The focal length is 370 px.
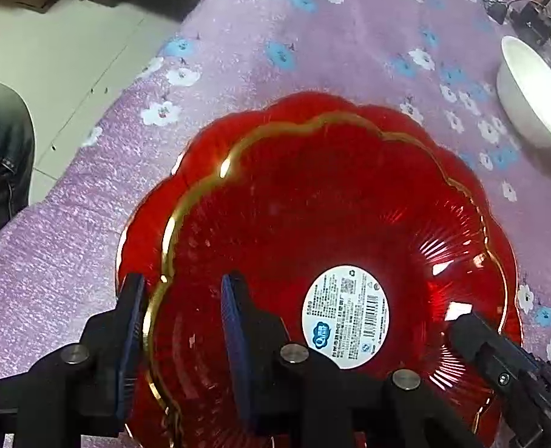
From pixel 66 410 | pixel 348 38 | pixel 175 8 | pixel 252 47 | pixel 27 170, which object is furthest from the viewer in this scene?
pixel 175 8

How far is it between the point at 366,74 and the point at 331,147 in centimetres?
13.5

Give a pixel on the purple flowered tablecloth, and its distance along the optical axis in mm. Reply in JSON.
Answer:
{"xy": [262, 30], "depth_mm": 227}

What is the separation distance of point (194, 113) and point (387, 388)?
0.526 feet

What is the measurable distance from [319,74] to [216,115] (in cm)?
8.5

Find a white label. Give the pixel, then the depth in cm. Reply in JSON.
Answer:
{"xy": [345, 318], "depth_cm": 15.0}

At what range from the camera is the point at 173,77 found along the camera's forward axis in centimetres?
19.3

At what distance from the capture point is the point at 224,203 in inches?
4.87

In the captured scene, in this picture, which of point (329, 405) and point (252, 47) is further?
point (252, 47)

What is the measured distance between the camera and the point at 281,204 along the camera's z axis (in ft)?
0.468

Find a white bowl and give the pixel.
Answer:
(537, 100)

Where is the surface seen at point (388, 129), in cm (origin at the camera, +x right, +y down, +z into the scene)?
(5.3, -4.1, 16.3)

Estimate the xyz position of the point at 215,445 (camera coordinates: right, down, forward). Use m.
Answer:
(-0.015, 0.073, 0.107)

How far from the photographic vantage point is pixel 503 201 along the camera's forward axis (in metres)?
0.263

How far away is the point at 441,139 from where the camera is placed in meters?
0.258

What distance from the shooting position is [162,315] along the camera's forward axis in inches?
4.05

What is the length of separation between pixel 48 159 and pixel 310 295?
995 mm

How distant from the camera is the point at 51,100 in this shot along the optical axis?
36.78 inches

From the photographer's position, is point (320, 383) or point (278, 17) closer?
point (320, 383)

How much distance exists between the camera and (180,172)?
0.131 metres
